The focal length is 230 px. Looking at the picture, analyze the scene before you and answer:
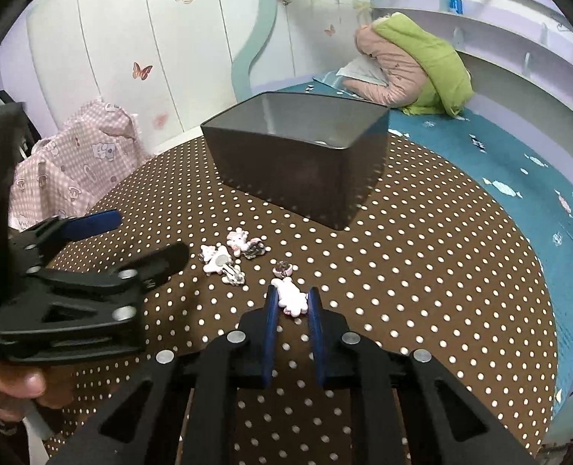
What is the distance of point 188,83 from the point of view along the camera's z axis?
1.074 m

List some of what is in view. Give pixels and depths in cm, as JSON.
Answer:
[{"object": "pale pink charm", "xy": [291, 298], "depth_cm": 13.0}]

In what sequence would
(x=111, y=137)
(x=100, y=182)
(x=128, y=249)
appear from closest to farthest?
(x=128, y=249) < (x=100, y=182) < (x=111, y=137)

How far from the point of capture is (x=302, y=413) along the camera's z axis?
9.5 cm

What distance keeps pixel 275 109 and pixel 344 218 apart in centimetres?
11.2

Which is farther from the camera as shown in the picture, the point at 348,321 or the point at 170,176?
the point at 170,176

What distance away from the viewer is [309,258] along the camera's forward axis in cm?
16.1

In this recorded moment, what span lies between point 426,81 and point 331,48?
0.824 metres

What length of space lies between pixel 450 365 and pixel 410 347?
2.9cm

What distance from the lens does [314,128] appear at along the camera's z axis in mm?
143

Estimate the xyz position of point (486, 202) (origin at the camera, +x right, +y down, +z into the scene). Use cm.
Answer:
(19.3, -3.0, 16.3)

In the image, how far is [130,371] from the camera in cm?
11.7

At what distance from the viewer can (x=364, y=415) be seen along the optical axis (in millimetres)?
43

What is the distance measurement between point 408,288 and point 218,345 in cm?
11.8

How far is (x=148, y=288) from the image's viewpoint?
0.098 m

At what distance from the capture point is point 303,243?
170mm

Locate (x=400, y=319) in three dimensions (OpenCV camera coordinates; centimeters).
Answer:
(6.8, 5.2, 12.0)

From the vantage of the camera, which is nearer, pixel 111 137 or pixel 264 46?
pixel 111 137
